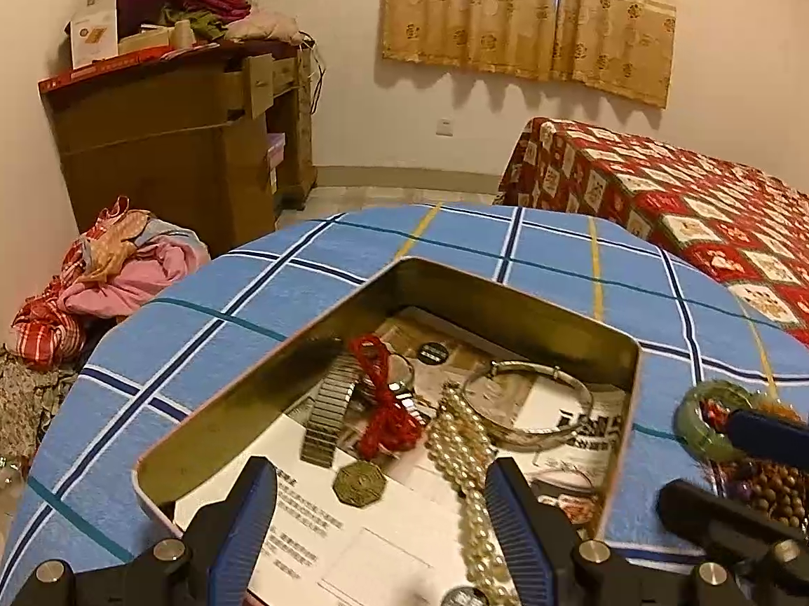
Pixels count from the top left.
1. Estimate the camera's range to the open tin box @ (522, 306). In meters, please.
~0.23 meters
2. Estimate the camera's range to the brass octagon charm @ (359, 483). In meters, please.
~0.18 meters
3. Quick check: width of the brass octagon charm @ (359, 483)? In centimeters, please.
~2 centimeters
